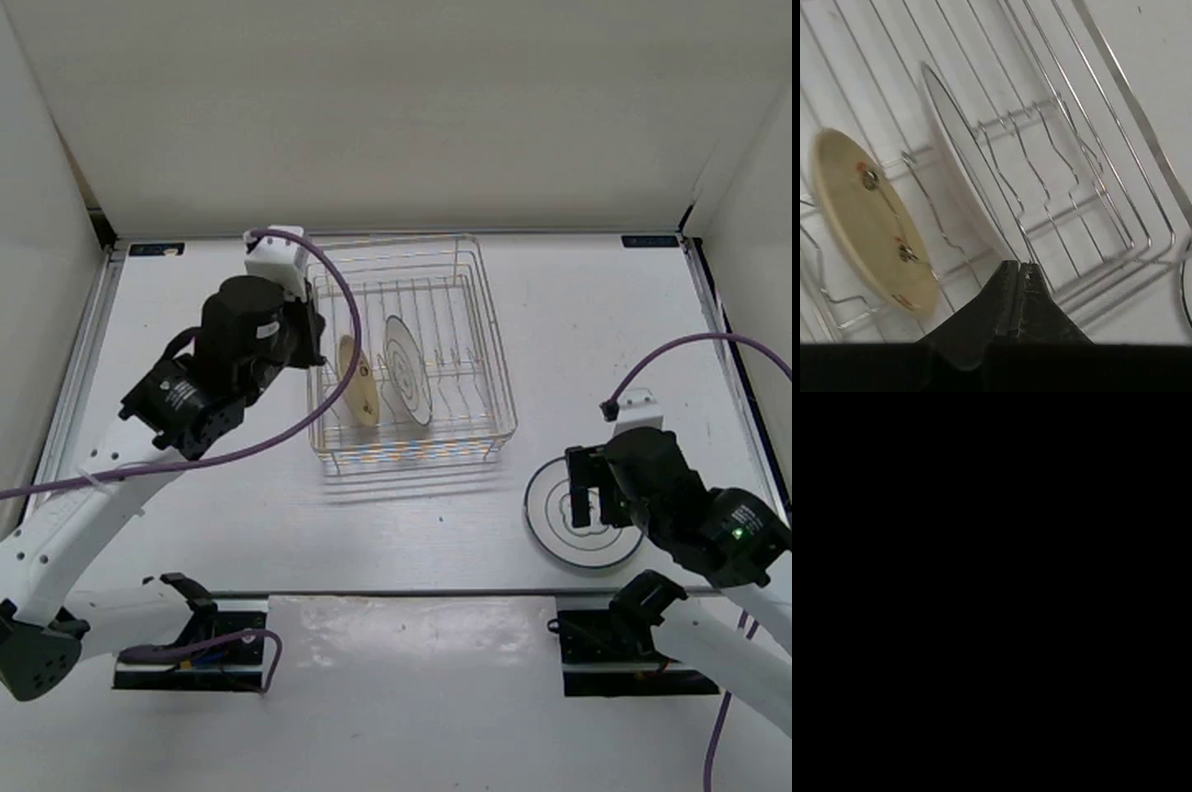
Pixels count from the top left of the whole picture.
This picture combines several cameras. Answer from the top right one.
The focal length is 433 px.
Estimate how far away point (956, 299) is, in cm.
39.7
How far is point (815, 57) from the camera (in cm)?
39.7
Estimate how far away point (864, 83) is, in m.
0.407
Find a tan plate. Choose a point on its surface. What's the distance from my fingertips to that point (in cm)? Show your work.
Where the fingertips would meet: at (1019, 272), depth ≈ 14.9 cm
Tan plate: at (874, 221), depth ≈ 31.6 cm
Ahead = object depth - fingertip depth = 31.6 - 14.9 = 16.7 cm
Right of the fingertips ≈ -11.3 cm
Down from the fingertips ≈ -1.9 cm
Distance = √(ahead² + right² + down²) = √(16.7² + (-11.3)² + (-1.9)²) = 20.3 cm
